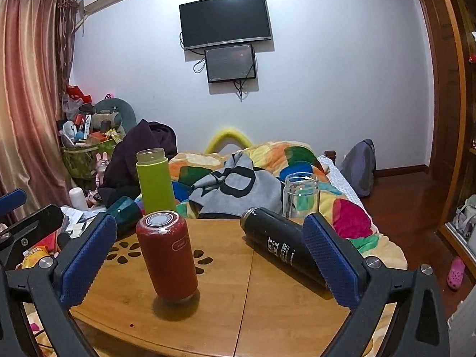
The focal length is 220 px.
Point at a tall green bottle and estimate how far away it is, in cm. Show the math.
Location: (152, 165)
Edge pixels: (139, 183), (170, 178)
Size in the image = √((170 − 139)² + (183 − 178)²) = 31 px
Actual size ≈ 5.9 cm
Depth = focal length × actual size ÷ size in the image = 220 × 5.9 ÷ 31 = 41.9 cm
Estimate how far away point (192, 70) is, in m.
1.850
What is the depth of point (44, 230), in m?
0.112
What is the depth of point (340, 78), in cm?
156.9
